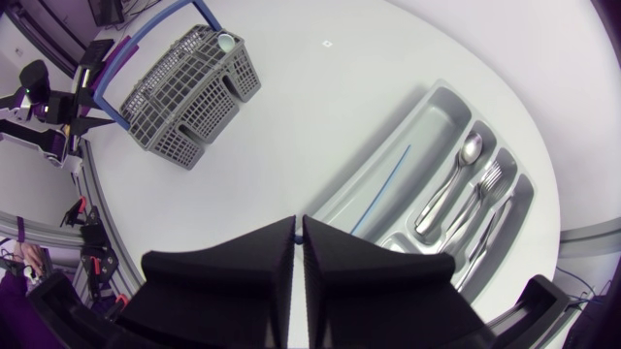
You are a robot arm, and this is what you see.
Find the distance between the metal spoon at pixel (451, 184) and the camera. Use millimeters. Looks like 297 mm.
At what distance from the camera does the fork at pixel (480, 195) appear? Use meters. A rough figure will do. Depth: 0.28 m.
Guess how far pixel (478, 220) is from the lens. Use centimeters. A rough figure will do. Roughly 26 cm from the viewpoint.
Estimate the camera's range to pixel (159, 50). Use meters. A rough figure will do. I'd say 0.50 m.
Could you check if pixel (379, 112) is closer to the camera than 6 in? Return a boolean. False
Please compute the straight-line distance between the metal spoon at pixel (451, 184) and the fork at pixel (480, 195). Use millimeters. I get 68 mm.
